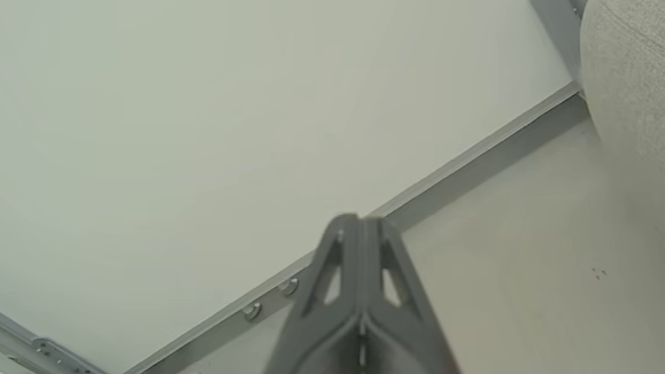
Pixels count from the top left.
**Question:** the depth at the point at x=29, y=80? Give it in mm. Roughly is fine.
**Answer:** About 680 mm.

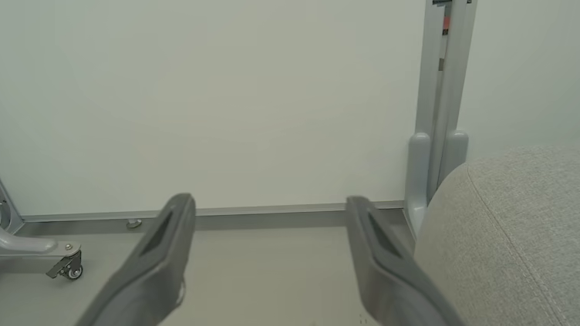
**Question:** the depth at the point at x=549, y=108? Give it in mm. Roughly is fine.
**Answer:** About 670 mm.

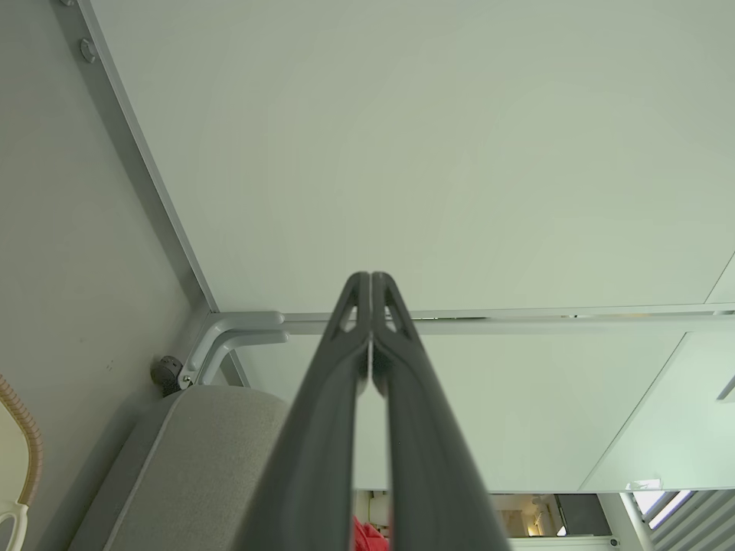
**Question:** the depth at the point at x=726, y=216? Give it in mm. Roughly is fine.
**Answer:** About 644 mm.

